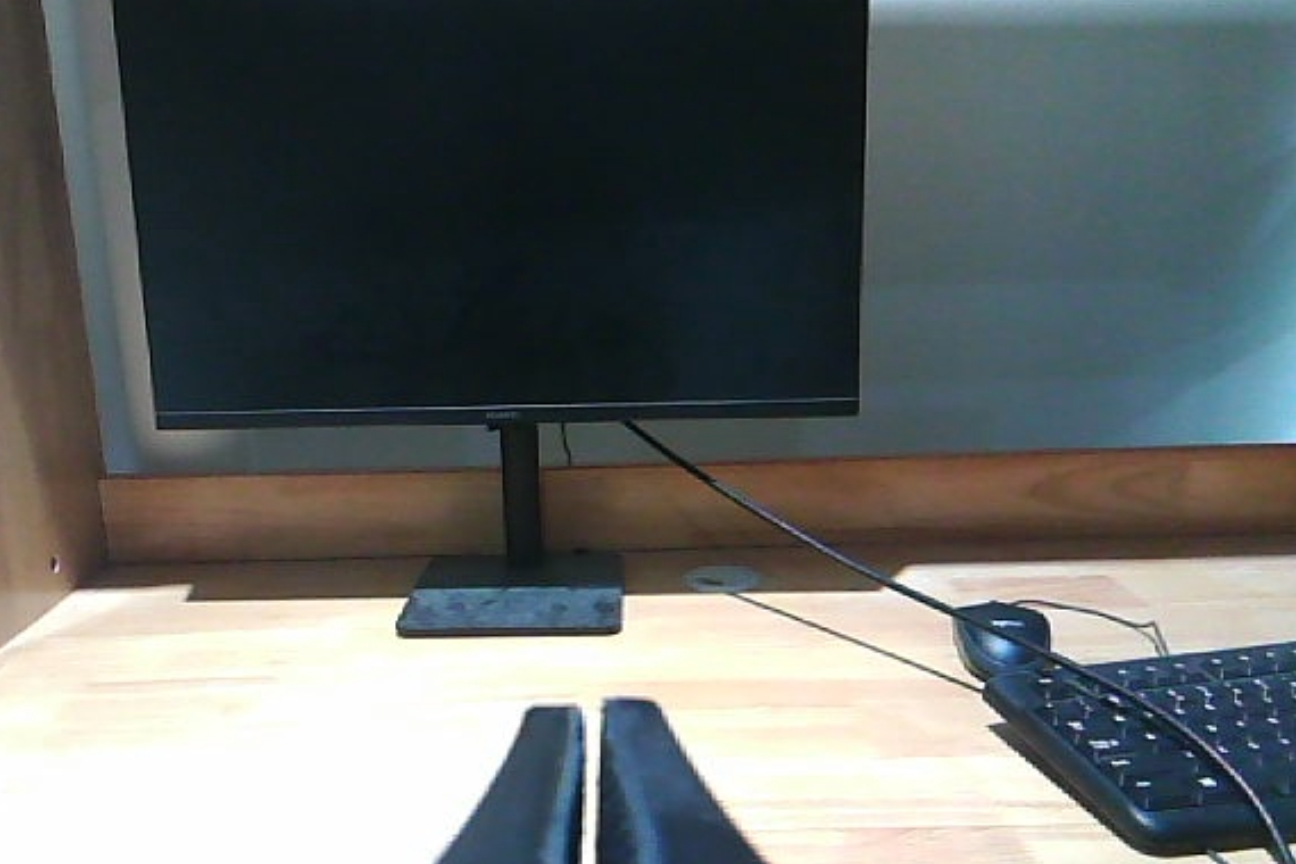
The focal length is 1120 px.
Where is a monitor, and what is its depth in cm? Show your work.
Pixel: (489, 210)
Endpoints: (144, 314), (858, 314)
Size in pixels = 858 - 144 = 714 px
Real size ~ 54.8 cm
Distance from the camera = focal length * real size / size in pixels = 1120 * 54.8 / 714 = 86.0 cm
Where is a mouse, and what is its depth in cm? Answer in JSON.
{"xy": [999, 646], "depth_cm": 77.9}
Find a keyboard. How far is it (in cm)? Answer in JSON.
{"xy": [1178, 733], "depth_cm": 62.5}
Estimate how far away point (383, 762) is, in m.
0.66
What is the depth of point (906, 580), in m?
0.97
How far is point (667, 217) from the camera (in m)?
0.85
